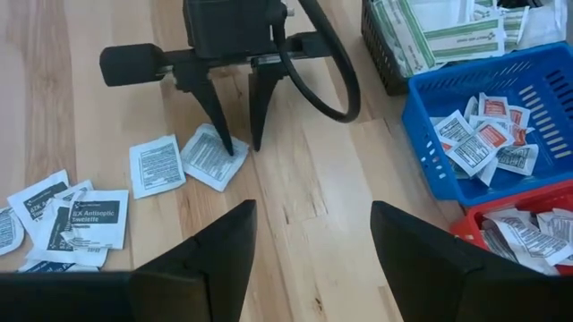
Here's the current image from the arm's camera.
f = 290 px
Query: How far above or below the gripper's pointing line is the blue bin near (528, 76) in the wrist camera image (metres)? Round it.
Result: 0.04 metres up
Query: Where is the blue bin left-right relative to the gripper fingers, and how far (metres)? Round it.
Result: 0.22 metres right
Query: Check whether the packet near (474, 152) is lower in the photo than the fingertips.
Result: no
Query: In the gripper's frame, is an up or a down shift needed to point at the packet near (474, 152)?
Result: down
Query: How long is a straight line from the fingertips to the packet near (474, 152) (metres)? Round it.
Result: 0.23 metres
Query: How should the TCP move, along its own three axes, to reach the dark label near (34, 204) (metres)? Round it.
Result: 0.24 metres left, then 0.07 metres down, then 0.13 metres forward
